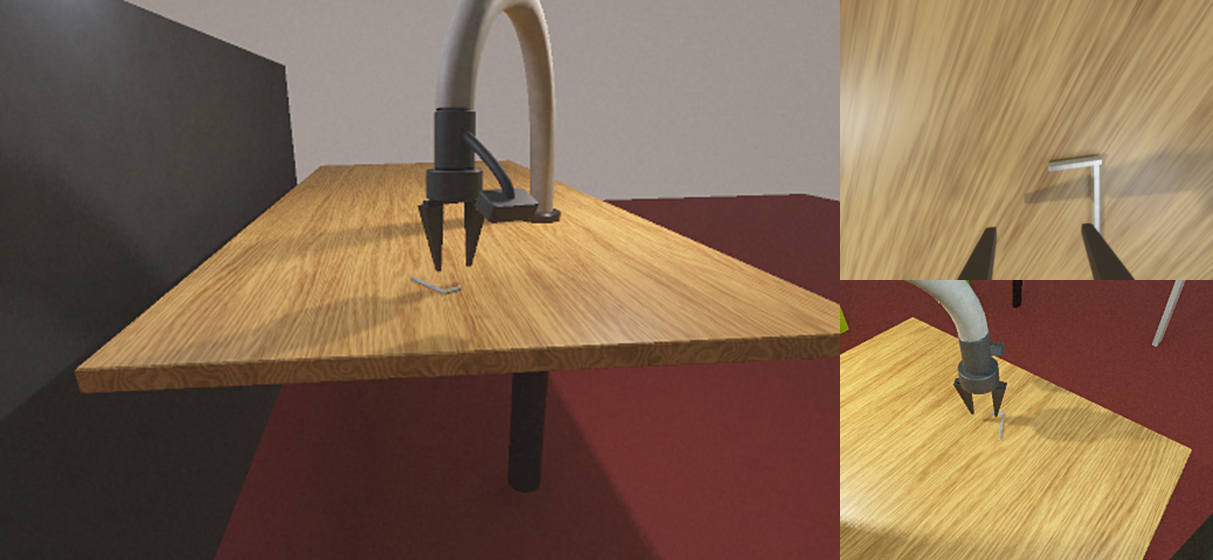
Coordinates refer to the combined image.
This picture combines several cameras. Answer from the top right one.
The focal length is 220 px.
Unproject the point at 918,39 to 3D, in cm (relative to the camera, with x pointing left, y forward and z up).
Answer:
(5.2, 10.5, 4.8)

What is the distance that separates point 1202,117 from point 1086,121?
2.68 inches

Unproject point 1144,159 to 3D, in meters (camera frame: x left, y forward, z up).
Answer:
(-0.073, 0.137, -0.013)

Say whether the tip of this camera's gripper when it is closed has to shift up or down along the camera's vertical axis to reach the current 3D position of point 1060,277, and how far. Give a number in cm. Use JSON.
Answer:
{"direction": "down", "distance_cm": 6.0}

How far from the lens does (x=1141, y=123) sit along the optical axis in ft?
0.418

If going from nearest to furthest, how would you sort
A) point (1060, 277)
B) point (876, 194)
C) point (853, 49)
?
point (853, 49) < point (876, 194) < point (1060, 277)

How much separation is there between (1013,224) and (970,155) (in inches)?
2.32

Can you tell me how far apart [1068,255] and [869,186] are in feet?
0.477

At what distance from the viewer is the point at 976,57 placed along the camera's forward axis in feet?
0.359

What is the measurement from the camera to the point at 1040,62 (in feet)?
0.367

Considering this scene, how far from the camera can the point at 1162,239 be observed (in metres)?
0.165

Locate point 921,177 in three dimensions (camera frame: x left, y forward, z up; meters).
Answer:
(0.064, 0.135, -0.023)

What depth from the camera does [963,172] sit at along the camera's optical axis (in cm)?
13.5

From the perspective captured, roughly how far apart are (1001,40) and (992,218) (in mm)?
111

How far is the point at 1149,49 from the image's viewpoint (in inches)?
4.41

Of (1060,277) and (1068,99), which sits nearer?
(1068,99)

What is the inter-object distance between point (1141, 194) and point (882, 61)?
0.171 meters

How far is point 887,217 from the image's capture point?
0.145m

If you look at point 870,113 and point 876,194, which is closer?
point 870,113

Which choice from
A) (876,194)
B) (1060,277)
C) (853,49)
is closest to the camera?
(853,49)

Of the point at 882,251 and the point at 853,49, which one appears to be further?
the point at 882,251

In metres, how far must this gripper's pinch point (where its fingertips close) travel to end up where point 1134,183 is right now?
0.070

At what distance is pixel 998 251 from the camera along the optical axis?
0.162m

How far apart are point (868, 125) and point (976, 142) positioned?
59 mm

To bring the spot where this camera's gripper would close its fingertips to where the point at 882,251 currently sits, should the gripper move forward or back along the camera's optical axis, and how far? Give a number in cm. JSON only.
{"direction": "forward", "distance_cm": 3.1}

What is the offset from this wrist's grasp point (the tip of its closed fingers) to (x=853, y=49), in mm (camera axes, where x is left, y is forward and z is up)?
(90, -21, 94)

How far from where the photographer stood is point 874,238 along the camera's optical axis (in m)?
0.152
